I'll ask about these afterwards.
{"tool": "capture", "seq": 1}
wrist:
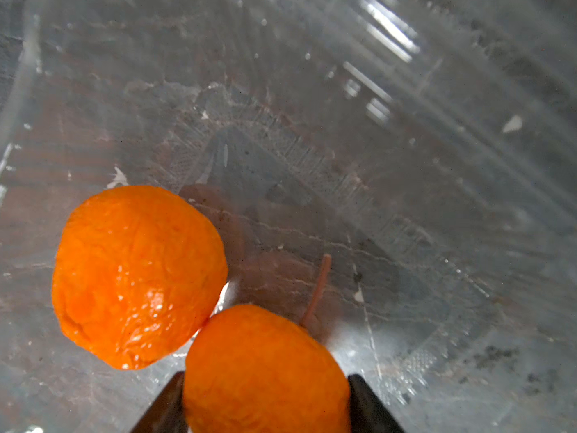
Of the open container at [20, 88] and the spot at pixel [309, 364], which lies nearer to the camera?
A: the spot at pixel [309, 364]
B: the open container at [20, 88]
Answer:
A
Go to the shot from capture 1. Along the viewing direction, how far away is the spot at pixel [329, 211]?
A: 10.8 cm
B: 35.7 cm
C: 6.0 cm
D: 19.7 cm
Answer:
A
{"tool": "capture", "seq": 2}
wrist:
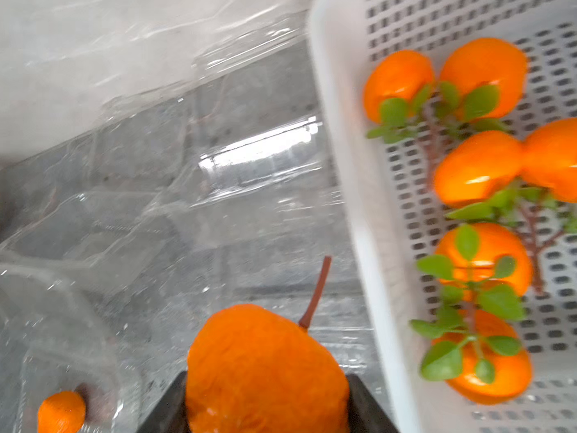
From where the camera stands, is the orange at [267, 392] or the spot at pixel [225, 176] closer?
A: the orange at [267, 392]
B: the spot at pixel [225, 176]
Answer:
A
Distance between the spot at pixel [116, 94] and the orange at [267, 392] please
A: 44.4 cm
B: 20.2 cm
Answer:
A
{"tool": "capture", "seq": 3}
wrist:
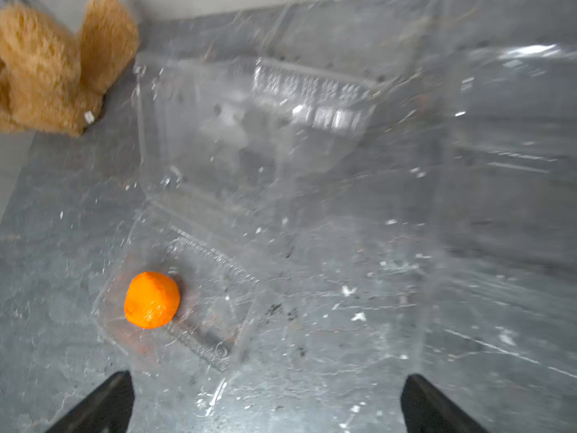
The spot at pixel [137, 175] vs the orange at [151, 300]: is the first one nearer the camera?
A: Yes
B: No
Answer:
B
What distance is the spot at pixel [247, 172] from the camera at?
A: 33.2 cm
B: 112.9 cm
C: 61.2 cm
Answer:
A
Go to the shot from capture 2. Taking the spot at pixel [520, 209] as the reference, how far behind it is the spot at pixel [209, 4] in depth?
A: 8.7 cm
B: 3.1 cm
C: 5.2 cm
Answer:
C
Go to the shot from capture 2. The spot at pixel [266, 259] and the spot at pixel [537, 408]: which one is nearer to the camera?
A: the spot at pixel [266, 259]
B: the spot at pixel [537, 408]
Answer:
B
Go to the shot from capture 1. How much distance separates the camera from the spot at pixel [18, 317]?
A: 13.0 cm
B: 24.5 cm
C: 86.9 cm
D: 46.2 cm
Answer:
A
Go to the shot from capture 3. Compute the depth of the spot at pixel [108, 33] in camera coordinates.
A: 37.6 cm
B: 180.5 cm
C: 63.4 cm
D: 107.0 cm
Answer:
A
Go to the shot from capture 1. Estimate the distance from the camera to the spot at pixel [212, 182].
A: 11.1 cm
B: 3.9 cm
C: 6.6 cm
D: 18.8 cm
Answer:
A
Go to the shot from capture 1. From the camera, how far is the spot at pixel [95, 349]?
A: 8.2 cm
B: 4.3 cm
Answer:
A
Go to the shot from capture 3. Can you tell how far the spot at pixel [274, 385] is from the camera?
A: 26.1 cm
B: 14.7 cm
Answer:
A
